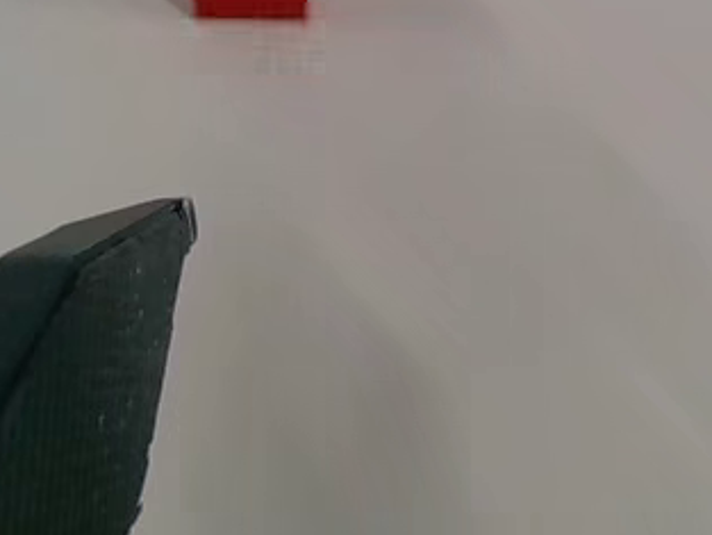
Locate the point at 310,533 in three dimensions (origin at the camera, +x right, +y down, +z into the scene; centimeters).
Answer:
(-0.7, 4.2, 14.8)

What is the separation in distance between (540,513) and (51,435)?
0.340 feet

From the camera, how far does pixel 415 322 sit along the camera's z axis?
0.599 feet

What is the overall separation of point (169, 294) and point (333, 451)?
7.0cm

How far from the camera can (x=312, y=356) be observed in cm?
17.4

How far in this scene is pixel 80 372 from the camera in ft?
0.25

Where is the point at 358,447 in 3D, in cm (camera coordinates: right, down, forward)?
(0.1, 3.1, 16.2)

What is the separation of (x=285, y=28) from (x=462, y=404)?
0.433ft

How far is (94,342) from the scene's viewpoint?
79mm

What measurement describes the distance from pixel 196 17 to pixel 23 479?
0.655 feet

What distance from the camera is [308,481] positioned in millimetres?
156

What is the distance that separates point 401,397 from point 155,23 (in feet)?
0.44

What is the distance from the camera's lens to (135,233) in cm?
9.0

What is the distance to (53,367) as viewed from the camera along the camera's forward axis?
2.80 inches

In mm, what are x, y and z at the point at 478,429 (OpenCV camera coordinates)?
(23, 29, 167)

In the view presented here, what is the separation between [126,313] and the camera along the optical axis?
0.09 metres

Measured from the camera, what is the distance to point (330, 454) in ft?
0.53
